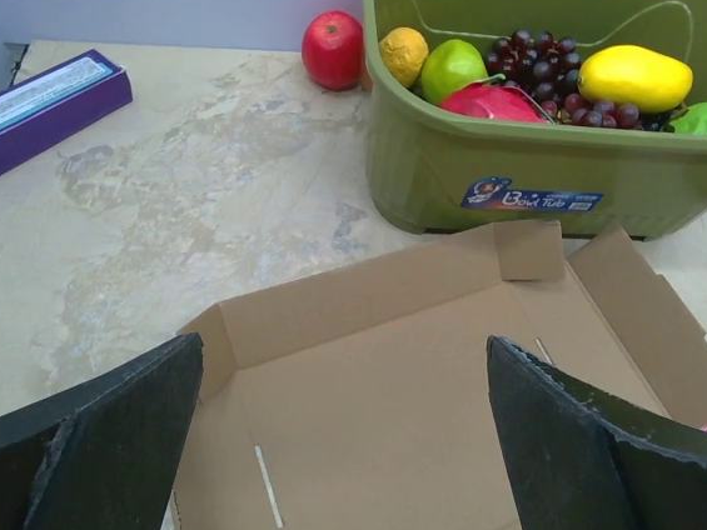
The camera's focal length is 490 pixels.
From the viewpoint of this photo, the point at (x=338, y=133) is 53.6 centimeters away.
Ranking the point at (x=479, y=63) and the point at (x=267, y=84) by depth, the farther comes out as the point at (x=267, y=84).
The distance between the lens and the point at (x=653, y=136) is 33.9 centimeters.
The range from the camera to the point at (x=581, y=264) is 45.3 centimeters.
The image puts the point at (x=28, y=70) at a depth of 54.5 centimeters.
The distance from the camera to the point at (x=507, y=138) is 33.1 centimeters.
The real-world distance between the point at (x=507, y=138) and the point at (x=479, y=63) is approximately 19.4 centimeters.
